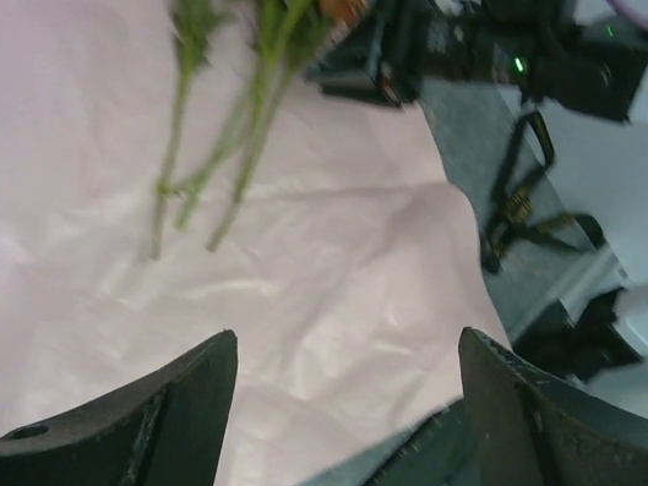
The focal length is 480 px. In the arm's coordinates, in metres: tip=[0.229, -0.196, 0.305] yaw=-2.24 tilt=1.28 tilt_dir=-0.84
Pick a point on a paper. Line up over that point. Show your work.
Paper: pixel (343, 277)
Going straight down, the gripper lands at: (167, 407)
Error right in the picture ≈ 0.160 m
Error up in the picture ≈ 0.141 m
Picture right, in the arm's axes = (cos(yaw), sin(yaw)) = (cos(-2.24), sin(-2.24)) = (-0.620, -0.784)
Picture up, in the arm's axes = (-sin(yaw), cos(yaw)) = (0.784, -0.620)
Move = error right × picture right + error up × picture up = 0.160 × (-0.620, -0.784) + 0.141 × (0.784, -0.620) = (0.011, -0.213) m
Target = tip + move = (0.229, -0.196) + (0.011, -0.213) = (0.240, -0.409) m
Distance to move = √(0.011² + (-0.213)²) = 0.213 m
Already lined up (within 0.02 m)? 0.213 ≥ 0.02, so no
